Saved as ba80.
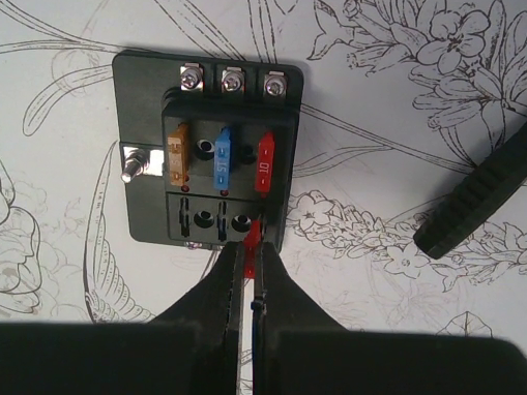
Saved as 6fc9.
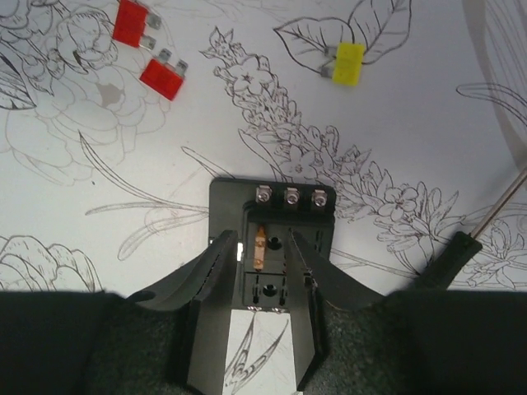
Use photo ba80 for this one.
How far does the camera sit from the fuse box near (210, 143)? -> 150 millimeters
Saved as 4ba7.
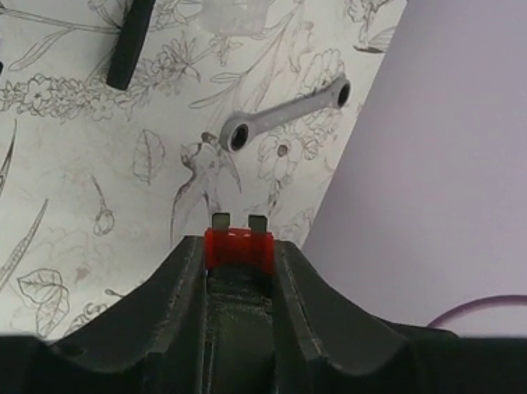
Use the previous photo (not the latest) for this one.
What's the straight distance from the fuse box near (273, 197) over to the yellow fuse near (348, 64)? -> 78 millimeters
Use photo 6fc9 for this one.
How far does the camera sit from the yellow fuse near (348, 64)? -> 158 millimeters
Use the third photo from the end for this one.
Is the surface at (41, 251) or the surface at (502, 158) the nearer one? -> the surface at (502, 158)
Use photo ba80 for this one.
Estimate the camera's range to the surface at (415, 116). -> 155 millimeters
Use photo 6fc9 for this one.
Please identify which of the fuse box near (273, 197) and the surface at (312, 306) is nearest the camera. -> the surface at (312, 306)
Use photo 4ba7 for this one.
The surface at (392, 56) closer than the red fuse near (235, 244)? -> no
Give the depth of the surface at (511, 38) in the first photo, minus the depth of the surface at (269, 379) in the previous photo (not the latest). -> -95 millimeters
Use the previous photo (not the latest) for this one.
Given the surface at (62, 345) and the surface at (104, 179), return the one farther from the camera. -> the surface at (104, 179)
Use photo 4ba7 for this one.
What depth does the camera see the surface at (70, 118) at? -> 339 millimeters
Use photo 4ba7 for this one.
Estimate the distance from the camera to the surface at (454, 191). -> 696 millimeters
